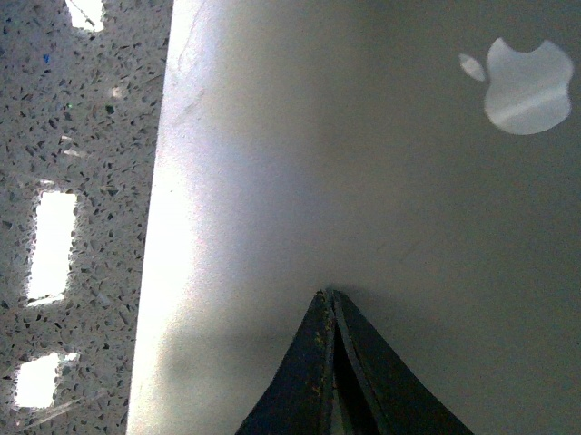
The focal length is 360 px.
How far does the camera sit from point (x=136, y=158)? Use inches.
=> Approx. 4.4 in.
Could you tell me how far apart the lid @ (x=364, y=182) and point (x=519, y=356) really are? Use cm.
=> Approx. 6.9 cm.
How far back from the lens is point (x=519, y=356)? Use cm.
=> Approx. 10.6 cm.
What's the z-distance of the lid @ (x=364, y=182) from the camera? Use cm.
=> Approx. 10.4 cm.
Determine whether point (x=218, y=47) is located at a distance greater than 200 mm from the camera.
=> Nope.
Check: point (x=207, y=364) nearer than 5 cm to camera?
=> Nope.
